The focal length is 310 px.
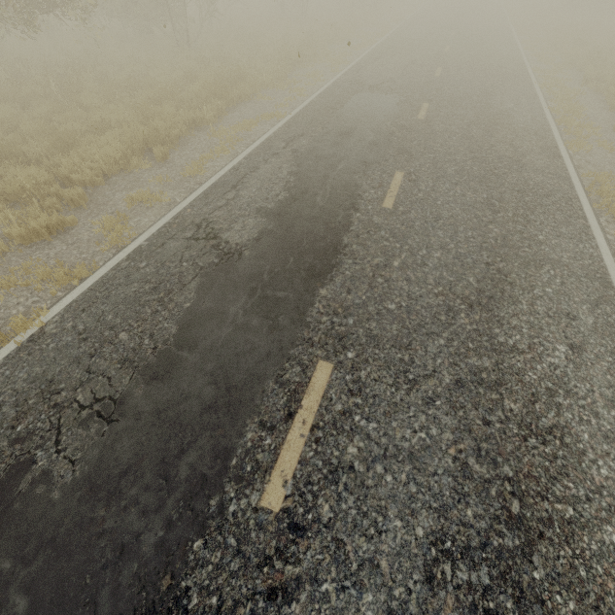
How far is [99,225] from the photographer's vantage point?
5663 mm

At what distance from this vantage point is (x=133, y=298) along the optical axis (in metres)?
4.21

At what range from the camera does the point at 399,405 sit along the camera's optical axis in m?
3.20

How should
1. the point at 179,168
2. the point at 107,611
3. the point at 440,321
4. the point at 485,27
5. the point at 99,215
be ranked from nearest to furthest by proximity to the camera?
the point at 107,611 < the point at 440,321 < the point at 99,215 < the point at 179,168 < the point at 485,27

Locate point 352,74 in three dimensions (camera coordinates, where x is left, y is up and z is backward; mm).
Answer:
(-1769, 9185, -12234)

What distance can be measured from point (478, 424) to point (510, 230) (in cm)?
379

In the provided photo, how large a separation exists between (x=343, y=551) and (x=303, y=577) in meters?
0.34

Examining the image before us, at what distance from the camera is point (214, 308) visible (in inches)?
160

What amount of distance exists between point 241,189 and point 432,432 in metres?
5.37

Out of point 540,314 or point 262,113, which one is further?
point 262,113

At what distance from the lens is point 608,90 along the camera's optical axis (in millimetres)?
11441

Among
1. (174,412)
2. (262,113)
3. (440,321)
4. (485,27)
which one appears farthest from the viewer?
(485,27)

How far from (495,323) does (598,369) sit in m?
1.17

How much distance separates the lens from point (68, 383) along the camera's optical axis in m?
3.38

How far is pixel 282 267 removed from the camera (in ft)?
15.0

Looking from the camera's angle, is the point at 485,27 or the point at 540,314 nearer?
the point at 540,314

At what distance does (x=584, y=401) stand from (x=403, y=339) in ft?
6.43

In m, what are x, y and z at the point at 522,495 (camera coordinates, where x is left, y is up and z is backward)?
(-1.88, -1.64, -2.72)

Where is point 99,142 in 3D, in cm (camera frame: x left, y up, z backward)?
(489, 389, -733)

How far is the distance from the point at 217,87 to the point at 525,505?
11.8 m

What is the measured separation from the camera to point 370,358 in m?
3.57

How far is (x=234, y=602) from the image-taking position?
87.0 inches
